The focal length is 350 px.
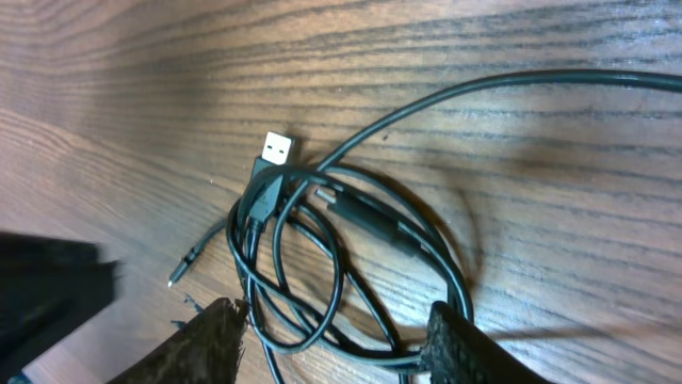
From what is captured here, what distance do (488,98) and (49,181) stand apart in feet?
1.209

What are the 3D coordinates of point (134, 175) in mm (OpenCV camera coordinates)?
(-142, -10, 240)

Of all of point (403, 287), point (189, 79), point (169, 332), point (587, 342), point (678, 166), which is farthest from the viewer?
point (169, 332)

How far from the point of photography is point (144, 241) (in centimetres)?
25.6

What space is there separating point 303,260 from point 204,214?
0.075 metres

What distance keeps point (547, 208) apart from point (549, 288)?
0.101ft

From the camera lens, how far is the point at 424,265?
149 mm

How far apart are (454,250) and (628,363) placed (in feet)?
0.224

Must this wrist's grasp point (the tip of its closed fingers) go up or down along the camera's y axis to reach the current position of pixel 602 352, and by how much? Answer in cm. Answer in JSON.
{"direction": "down", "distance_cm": 2.4}

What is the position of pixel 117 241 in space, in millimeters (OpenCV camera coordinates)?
(-177, 41, 276)

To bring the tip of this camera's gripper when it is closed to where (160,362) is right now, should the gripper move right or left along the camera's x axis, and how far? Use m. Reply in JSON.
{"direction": "left", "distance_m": 0.031}

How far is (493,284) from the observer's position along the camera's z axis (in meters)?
0.136

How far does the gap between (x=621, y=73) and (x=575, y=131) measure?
0.020m

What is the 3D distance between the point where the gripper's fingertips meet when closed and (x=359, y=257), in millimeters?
71

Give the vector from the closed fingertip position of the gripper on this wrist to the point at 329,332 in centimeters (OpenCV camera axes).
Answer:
(-0.4, 4.1, 9.0)

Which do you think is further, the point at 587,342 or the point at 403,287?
the point at 403,287

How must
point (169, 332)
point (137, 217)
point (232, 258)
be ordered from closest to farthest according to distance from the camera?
point (232, 258) → point (137, 217) → point (169, 332)

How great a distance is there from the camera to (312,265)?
0.180 metres

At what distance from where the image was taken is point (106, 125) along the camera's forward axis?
0.242m

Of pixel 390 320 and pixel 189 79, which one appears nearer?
pixel 390 320

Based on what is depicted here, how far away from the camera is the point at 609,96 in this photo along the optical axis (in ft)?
0.341

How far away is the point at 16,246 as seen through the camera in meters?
0.124

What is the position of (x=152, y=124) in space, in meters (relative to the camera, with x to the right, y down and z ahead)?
(-0.116, -0.041, 0.215)

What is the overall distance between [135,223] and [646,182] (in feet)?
0.948

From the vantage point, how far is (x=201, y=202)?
0.211 meters

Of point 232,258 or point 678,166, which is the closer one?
point 678,166

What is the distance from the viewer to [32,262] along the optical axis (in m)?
0.125
